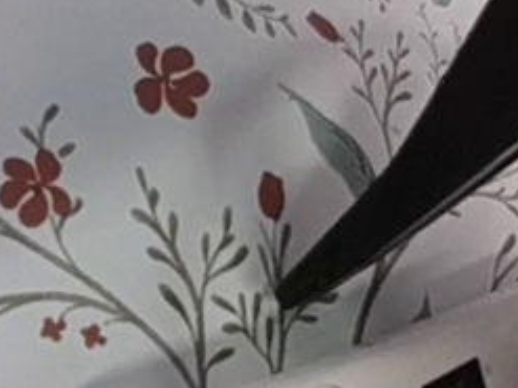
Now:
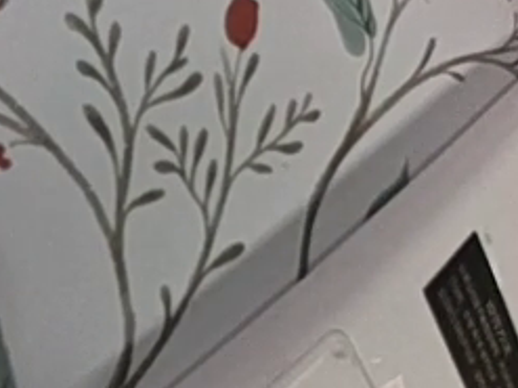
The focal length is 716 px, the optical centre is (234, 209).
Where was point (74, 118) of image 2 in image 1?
[152, 296]
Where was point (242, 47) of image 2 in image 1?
[275, 219]
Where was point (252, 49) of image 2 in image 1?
[284, 219]
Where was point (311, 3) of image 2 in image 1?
[324, 172]
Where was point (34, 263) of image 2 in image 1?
out of view
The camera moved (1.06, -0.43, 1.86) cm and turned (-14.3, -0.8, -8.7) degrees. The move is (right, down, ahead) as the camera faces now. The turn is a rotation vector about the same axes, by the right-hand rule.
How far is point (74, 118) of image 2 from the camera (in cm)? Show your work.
Match in image 1: (152, 296)
Lens distortion: small
Corrected for the turn = (152, 296) rotated by (14.3, 0.8, 8.7) degrees = (163, 104)
Shift in x = 163 - 74 = 89 px
Pixels from centre = 163 - 234 = -71 px
Depth = (focal length * move right - pixels from centre * move ahead) / shift = (716 * 1.06 - (-71) * 1.86) / 89 = (758.96 - (-132.06)) / 89 = 891.02 / 89 = 10.0 cm
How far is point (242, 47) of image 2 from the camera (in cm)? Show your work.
Match in image 1: (275, 219)
Lens distortion: small
Corrected for the turn = (275, 219) rotated by (14.3, 0.8, 8.7) degrees = (298, 45)
Shift in x = 298 - 242 = 56 px
Pixels from centre = 298 - 234 = 64 px
Depth = (focal length * move right - pixels from centre * move ahead) / shift = (716 * 1.06 - 64 * 1.86) / 56 = (758.96 - 119.04) / 56 = 639.92 / 56 = 11.4 cm
